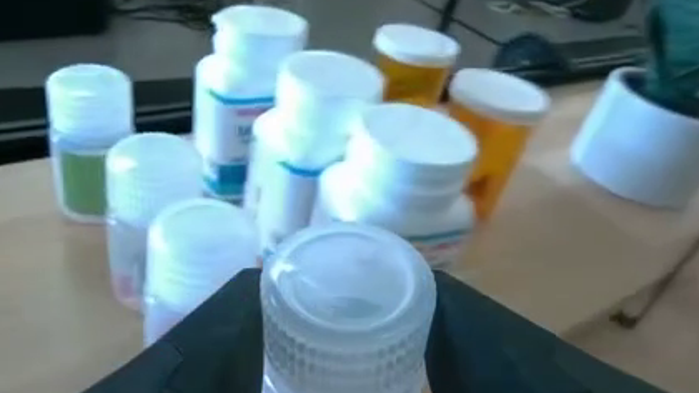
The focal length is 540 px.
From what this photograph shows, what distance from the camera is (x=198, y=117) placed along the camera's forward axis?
0.796 ft

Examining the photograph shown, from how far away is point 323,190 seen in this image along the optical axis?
0.606ft

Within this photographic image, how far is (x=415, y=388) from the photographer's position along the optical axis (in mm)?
103

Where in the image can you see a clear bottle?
(343, 332)

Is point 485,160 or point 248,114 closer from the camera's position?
point 248,114

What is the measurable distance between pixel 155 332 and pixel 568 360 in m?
0.123

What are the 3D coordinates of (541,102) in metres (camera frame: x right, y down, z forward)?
(0.089, -0.044, 0.262)

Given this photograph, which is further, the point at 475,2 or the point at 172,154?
the point at 475,2

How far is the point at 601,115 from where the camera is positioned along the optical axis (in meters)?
0.441

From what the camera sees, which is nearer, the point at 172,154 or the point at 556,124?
the point at 172,154

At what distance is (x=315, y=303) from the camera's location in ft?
0.306

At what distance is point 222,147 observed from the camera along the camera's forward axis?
0.239 meters

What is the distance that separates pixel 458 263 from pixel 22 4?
2.543 meters

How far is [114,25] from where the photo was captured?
8.219ft

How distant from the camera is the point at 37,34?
88.54 inches

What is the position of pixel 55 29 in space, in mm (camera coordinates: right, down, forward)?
(-1314, -750, 2282)

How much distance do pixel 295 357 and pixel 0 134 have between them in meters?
0.297

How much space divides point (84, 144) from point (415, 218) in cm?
13.0
